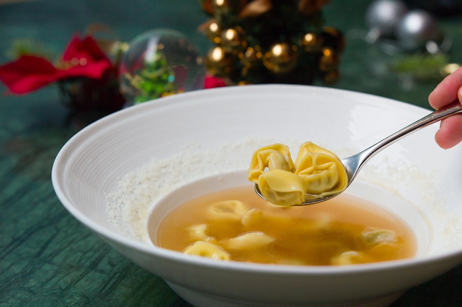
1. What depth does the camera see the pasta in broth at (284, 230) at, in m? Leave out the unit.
0.419
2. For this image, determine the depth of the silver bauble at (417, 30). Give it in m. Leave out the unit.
0.718
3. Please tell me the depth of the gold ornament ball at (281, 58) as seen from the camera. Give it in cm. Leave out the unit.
54.9
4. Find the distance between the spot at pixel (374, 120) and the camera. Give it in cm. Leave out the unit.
46.0
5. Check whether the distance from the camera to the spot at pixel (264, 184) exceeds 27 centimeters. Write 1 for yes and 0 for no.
1
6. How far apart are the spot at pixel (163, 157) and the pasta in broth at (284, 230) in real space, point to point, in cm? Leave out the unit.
8.6
